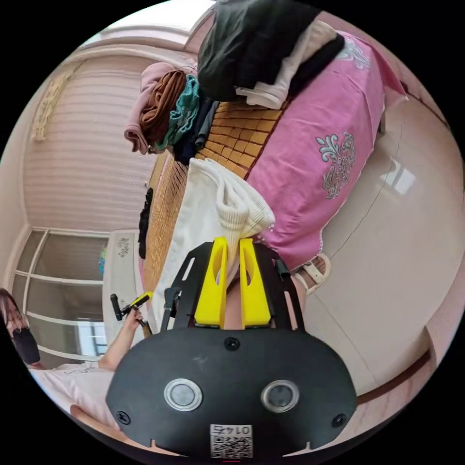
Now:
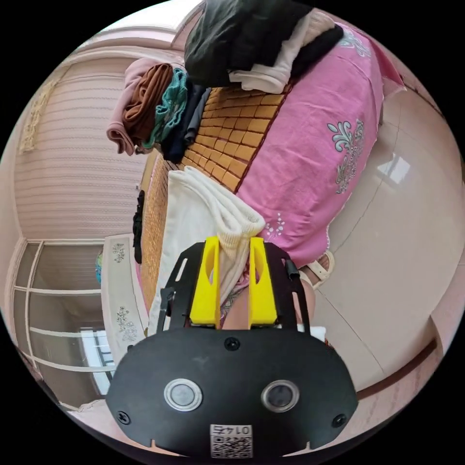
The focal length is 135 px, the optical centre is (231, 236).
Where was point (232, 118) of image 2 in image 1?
[238, 129]
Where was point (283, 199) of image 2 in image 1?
[275, 201]
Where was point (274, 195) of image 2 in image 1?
[268, 197]
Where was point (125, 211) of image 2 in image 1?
[132, 207]
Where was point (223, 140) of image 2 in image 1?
[229, 148]
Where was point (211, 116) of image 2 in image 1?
[220, 124]
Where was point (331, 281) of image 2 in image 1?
[327, 285]
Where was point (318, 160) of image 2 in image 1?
[306, 169]
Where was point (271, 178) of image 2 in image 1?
[266, 183]
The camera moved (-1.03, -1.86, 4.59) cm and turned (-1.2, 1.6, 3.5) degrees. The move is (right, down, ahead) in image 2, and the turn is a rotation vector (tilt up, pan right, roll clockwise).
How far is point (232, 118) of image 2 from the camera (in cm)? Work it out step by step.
Same point in image 1: (238, 129)
Lens distortion: too large to triangulate
Depth by eye ≈ 25.0 cm
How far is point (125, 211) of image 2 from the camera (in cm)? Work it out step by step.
Same point in image 1: (132, 207)
Lens distortion: too large to triangulate
Depth by eye ≈ 213.0 cm
